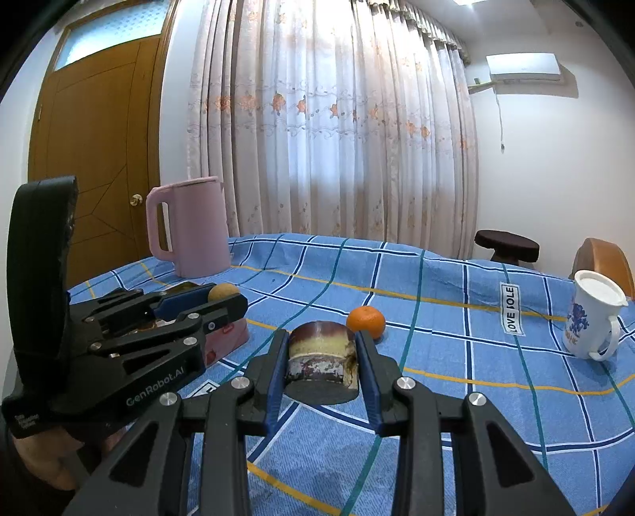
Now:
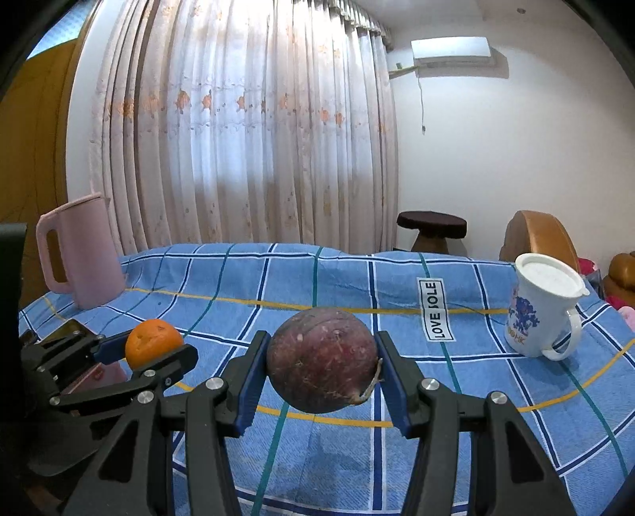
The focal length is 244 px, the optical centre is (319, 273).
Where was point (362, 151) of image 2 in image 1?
[445, 166]
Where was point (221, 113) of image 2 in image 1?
[315, 118]
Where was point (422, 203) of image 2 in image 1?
[499, 223]
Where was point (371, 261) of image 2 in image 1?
[465, 265]
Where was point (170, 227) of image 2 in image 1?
[263, 219]
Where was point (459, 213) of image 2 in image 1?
[532, 237]
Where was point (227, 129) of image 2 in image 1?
[321, 134]
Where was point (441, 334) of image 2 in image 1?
[515, 330]
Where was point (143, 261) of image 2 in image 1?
[251, 243]
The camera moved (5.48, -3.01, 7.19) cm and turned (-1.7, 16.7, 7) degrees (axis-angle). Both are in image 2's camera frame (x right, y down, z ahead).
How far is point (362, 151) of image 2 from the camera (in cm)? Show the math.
In image 1: (445, 166)
Lens distortion: too large to triangulate
Estimated depth ~ 183.4 cm
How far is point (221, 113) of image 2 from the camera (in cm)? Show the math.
In image 1: (315, 118)
Lens distortion: too large to triangulate
Estimated depth ~ 98.2 cm
